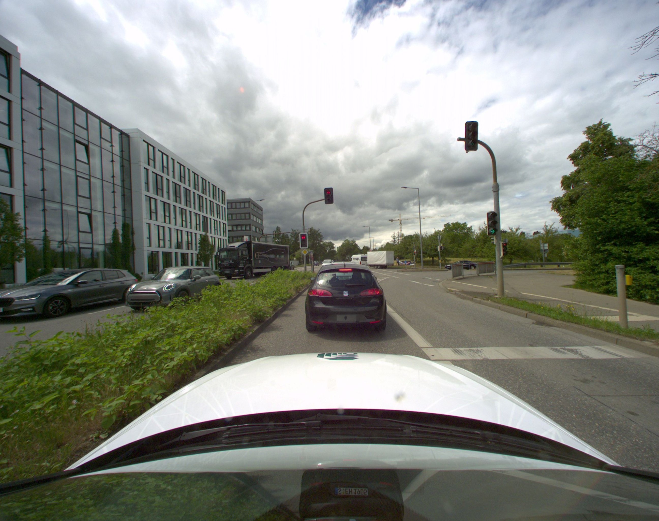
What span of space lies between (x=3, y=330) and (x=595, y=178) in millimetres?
19712

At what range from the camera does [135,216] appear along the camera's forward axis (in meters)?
30.6

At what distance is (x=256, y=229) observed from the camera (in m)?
79.4

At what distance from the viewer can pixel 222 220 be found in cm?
5351

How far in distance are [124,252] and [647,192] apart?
41094 millimetres

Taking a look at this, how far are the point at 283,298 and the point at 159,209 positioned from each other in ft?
116

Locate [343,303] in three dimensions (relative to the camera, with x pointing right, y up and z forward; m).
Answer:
(0.19, -0.86, 4.85)

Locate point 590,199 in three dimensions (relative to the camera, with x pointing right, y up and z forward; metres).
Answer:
(10.98, 2.51, 10.54)

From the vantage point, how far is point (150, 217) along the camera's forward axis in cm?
3196

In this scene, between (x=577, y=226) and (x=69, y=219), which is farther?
(x=69, y=219)

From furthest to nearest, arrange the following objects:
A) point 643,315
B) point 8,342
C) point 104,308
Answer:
point 104,308
point 643,315
point 8,342

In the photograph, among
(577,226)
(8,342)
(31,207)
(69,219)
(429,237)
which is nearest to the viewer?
(8,342)

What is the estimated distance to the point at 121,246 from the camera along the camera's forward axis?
29.0m

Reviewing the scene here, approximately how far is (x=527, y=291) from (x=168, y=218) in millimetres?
41790

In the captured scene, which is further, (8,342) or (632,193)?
(632,193)

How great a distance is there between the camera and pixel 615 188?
998 centimetres

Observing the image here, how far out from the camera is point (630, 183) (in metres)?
8.66

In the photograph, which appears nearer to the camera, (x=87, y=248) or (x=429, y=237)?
(x=87, y=248)

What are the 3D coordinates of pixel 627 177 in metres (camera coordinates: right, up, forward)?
(12.32, 3.40, 10.36)

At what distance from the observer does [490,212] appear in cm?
868

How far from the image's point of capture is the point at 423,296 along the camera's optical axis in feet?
33.6

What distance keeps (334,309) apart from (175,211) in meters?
41.3

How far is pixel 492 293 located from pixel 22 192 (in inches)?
1256
